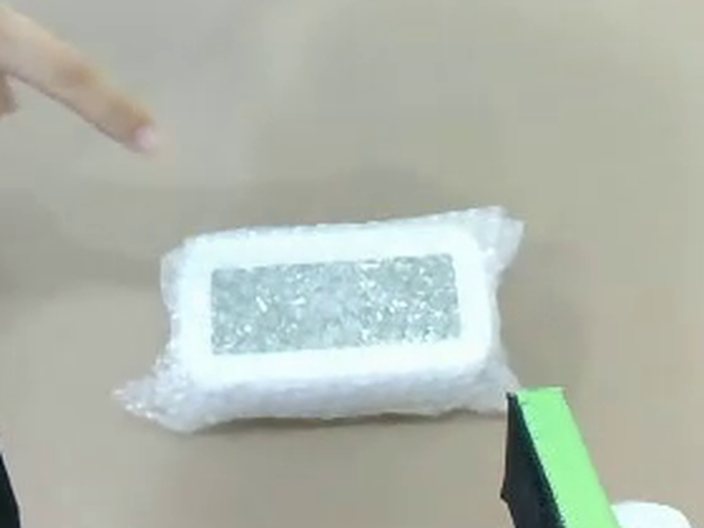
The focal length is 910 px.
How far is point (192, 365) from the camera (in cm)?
38.9
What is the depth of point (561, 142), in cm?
48.1
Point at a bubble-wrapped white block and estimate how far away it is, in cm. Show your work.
Location: (363, 320)
Edges: (314, 228), (327, 419)
Size in pixels = √((327 − 314)² + (419 − 228)²) = 191 px
Physical size ≈ 8.7 cm
Depth = focal length × physical size / size in pixels = 910 × 8.7 / 191 = 41.5 cm
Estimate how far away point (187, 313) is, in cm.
40.3
